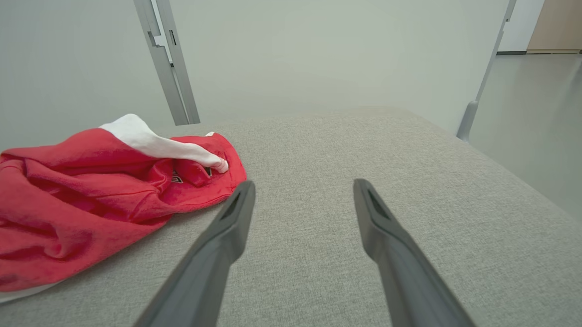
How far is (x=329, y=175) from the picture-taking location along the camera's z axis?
0.30 metres

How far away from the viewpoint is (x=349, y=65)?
74.6 centimetres

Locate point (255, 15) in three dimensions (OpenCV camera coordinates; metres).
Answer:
(-0.092, -0.383, 0.638)

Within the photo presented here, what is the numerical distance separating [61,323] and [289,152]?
0.27 meters

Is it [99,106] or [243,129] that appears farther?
[99,106]

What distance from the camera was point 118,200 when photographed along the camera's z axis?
0.21m

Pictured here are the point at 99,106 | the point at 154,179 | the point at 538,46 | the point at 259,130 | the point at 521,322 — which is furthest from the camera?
the point at 538,46

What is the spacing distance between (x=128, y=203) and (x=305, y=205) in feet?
0.53

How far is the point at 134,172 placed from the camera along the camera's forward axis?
24.8 cm

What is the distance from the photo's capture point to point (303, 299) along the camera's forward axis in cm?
18.1

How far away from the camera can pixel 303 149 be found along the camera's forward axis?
1.153 feet

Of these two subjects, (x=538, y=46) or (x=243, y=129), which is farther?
(x=538, y=46)

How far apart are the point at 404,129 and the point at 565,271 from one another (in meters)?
0.27

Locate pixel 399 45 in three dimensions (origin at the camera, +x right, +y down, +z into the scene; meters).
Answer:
(0.327, -0.358, 0.737)

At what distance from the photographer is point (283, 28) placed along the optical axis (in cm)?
66.4

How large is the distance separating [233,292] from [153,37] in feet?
2.23

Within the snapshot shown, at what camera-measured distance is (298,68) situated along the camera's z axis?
28.57 inches

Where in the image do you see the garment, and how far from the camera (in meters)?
(90, 188), 0.210 meters
